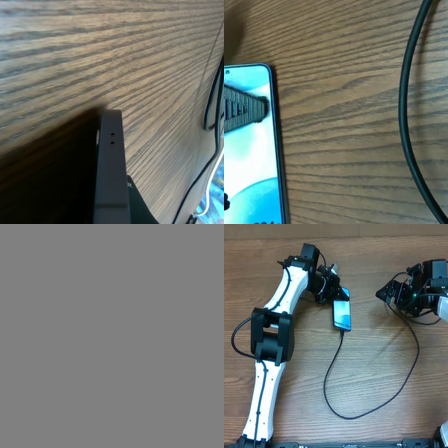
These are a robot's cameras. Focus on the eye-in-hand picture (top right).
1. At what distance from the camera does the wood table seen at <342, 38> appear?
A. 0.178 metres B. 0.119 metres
A.
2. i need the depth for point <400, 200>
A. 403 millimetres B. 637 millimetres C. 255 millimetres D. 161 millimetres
D.
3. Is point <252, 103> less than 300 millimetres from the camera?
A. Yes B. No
A.
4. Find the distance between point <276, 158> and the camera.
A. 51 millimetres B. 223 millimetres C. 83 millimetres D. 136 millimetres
B.
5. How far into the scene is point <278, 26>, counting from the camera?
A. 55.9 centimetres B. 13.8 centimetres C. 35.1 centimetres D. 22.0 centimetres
D.
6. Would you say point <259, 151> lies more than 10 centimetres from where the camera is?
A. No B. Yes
B.
